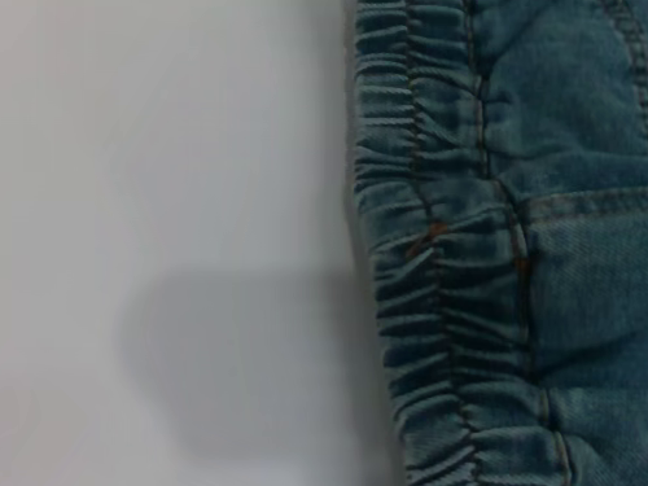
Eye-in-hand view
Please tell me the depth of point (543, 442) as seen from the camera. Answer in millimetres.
It's roughly 223 millimetres from the lens.
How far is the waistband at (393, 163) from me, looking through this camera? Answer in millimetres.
Roughly 262 millimetres from the viewpoint.
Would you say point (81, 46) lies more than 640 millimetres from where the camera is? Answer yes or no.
No
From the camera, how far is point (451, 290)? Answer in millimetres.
Its depth is about 240 millimetres.
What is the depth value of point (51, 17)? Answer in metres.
It's about 0.280 metres away.
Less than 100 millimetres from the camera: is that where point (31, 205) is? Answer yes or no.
No
